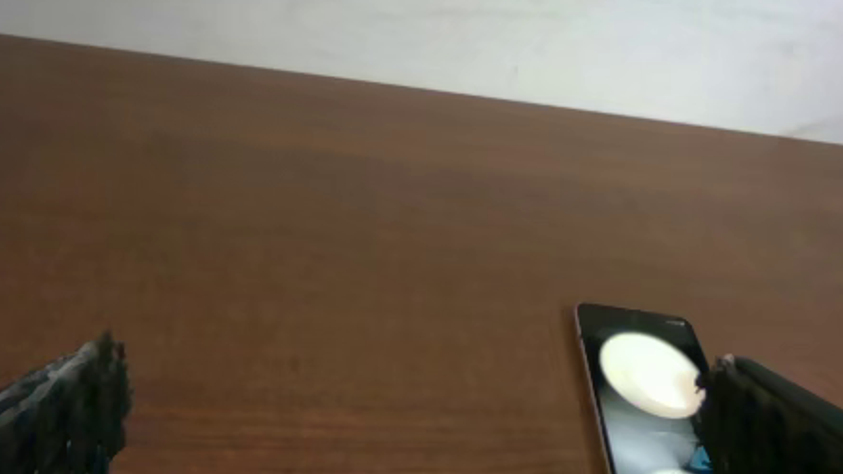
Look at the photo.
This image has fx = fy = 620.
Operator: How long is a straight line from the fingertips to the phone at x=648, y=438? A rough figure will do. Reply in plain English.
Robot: Close to 0.25 m.
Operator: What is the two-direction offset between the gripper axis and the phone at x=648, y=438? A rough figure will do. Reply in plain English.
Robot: Move the gripper 0.11 m to the right and 0.18 m down.
